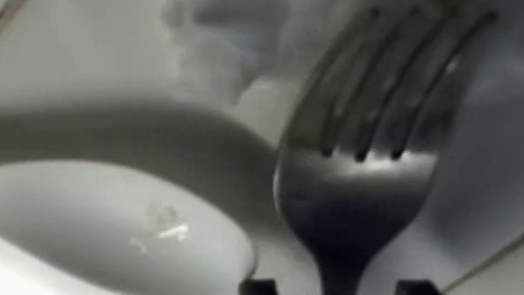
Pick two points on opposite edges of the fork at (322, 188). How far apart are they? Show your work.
Physical span ≈ 2.7 cm
Opposite edges: (275, 170), (410, 222)
Span in the image = sqrt((410 - 275)^2 + (222 - 170)^2) = 145 px
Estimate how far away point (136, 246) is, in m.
0.16
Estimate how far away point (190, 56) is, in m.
0.14
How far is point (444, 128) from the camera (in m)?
0.14
